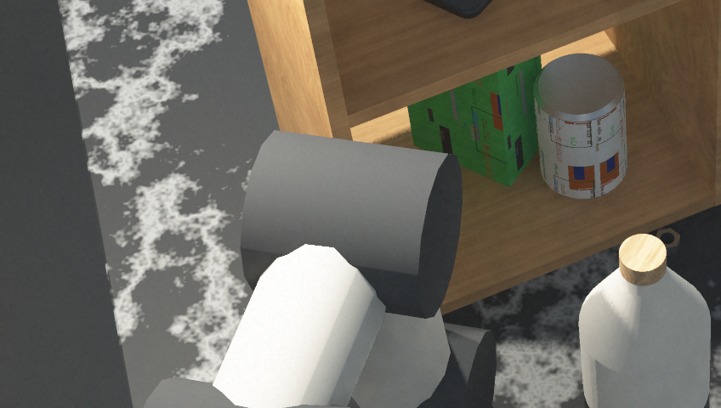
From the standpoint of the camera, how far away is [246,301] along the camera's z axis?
165.7 centimetres

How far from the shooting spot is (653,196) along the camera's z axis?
1.652 metres

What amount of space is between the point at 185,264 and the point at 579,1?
1.471 ft

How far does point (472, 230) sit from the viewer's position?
5.430 feet

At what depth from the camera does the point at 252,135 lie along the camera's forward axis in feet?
5.808

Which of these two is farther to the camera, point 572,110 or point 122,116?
point 122,116

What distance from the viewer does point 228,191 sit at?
173.4 centimetres

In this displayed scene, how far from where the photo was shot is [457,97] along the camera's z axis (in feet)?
5.323

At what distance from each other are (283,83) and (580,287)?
299 millimetres

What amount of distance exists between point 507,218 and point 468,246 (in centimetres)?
4.2

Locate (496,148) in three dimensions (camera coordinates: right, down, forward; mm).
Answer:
(114, -47, 1644)

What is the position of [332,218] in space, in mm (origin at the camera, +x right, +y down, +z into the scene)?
(-17, 9, 1202)

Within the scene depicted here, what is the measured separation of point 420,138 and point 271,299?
0.527 meters

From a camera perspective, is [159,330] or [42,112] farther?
[42,112]

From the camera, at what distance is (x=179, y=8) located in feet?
6.173

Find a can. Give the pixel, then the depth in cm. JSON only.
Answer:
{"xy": [581, 125], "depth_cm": 157.9}

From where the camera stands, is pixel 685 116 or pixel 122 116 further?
pixel 122 116

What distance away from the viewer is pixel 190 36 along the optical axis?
73.10 inches
